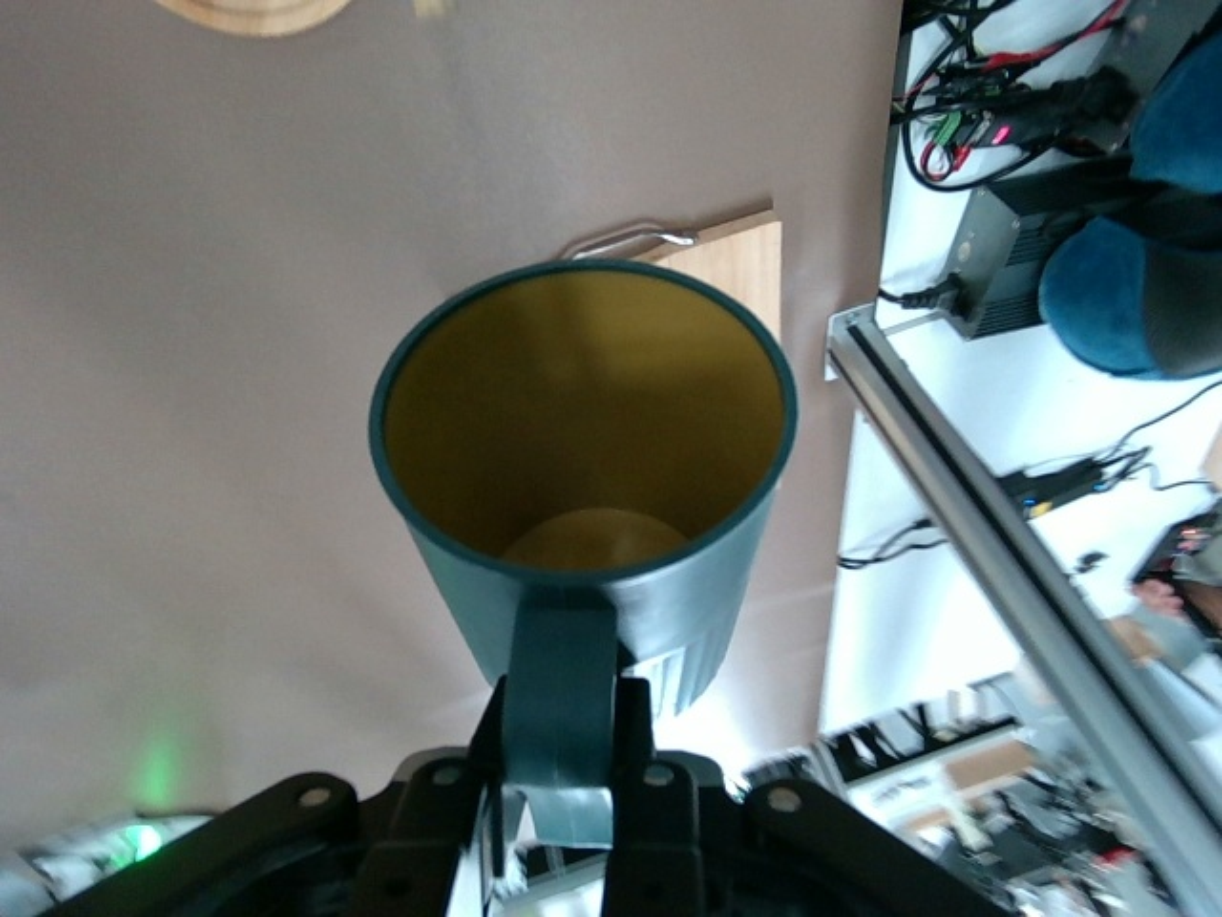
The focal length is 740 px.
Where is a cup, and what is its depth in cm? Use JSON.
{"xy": [583, 411], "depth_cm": 18.9}
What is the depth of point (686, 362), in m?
0.170
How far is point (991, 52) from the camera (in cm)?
48.5
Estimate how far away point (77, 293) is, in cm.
43.6
